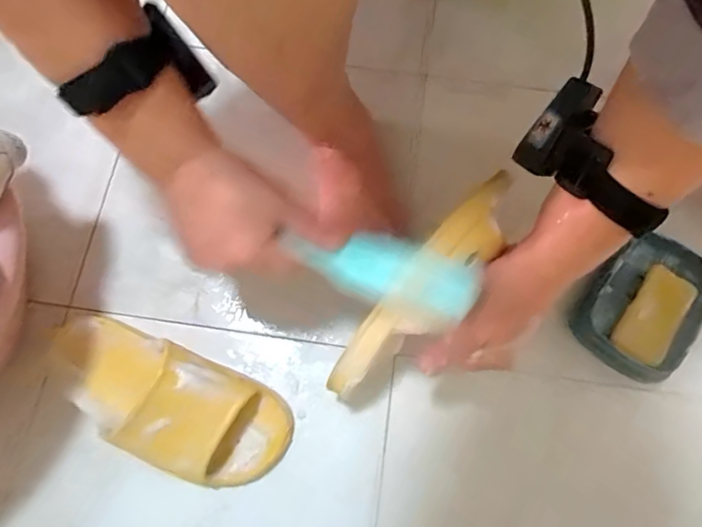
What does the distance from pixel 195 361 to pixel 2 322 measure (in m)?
0.140

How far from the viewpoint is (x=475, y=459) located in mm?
447

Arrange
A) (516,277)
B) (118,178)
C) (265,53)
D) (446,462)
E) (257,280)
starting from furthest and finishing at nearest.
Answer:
1. (118,178)
2. (446,462)
3. (257,280)
4. (516,277)
5. (265,53)

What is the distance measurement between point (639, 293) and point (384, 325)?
0.265 metres

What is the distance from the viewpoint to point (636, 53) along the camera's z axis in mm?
277

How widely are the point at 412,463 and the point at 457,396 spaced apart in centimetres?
7.6

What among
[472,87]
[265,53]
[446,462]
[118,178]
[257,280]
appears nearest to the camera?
[265,53]

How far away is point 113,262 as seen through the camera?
19.27 inches

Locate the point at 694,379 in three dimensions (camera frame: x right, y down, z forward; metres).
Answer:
(0.351, 0.119, 0.486)

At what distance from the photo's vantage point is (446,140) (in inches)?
21.95

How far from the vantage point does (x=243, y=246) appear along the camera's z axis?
0.335 meters

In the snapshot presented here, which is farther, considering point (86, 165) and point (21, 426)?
point (86, 165)

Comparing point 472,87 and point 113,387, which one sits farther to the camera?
point 472,87

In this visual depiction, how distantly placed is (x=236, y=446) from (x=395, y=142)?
0.354m

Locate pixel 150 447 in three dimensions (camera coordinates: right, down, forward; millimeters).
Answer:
(-160, 147, 380)

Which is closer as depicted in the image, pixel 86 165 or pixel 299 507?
pixel 299 507

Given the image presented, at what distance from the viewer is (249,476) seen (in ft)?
1.351

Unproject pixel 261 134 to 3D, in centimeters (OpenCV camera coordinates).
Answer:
(-11.3, -16.1, 59.5)

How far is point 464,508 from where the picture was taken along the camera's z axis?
43.1 centimetres

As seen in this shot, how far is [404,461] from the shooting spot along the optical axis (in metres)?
0.440

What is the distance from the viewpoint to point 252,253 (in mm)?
339

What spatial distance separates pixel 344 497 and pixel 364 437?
0.179ft

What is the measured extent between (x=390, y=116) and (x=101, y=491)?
48.2cm
